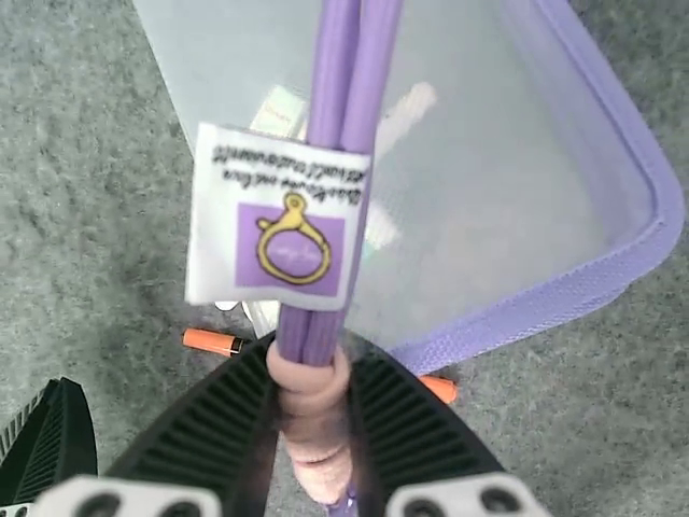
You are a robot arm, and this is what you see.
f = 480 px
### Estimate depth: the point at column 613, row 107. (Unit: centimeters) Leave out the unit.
20.3

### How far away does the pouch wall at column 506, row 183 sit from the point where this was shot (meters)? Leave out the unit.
0.228

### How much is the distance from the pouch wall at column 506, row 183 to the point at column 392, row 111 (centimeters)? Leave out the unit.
6.3

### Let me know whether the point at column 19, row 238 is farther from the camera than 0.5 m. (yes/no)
no

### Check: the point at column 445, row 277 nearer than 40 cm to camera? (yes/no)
yes

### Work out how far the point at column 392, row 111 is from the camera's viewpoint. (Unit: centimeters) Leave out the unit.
22.5

